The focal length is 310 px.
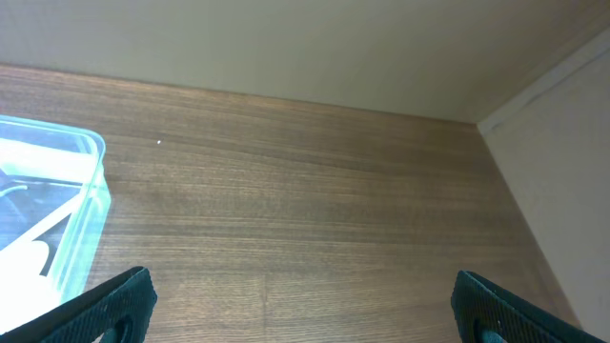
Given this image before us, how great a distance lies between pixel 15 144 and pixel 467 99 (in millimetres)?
667

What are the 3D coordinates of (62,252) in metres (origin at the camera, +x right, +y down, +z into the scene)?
(-0.181, 0.062, 0.231)

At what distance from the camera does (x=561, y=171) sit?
1.682 ft

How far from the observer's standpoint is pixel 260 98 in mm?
505

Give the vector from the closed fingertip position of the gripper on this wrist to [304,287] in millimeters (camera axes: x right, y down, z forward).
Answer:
(3, 105, 274)

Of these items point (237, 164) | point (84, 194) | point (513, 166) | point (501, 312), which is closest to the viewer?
point (501, 312)

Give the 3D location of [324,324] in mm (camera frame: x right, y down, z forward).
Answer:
(26, 177, 354)

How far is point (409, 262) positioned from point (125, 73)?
0.482m

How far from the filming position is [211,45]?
0.414 meters

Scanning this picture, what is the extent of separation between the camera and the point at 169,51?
0.414 m

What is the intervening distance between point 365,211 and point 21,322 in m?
0.395

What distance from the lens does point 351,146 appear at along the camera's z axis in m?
0.514

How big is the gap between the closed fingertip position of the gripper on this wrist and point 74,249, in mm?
235

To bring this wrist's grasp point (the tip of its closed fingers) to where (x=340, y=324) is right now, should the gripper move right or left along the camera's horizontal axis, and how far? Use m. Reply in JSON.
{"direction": "right", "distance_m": 0.045}

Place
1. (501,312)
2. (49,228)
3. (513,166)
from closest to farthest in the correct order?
(501,312), (49,228), (513,166)

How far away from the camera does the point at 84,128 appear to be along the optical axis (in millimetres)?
385

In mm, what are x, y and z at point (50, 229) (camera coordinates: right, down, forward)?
(-258, 60, 314)

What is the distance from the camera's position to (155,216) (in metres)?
0.357

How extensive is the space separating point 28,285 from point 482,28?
62.6 cm

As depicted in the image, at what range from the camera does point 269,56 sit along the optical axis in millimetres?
442

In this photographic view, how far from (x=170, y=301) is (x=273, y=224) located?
0.144m

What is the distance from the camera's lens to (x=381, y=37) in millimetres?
438

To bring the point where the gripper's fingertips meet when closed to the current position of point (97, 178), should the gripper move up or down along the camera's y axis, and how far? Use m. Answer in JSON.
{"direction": "up", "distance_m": 0.027}

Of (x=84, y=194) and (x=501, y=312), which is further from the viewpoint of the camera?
(x=84, y=194)

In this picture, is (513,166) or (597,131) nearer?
(597,131)

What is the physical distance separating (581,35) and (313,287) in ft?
1.847
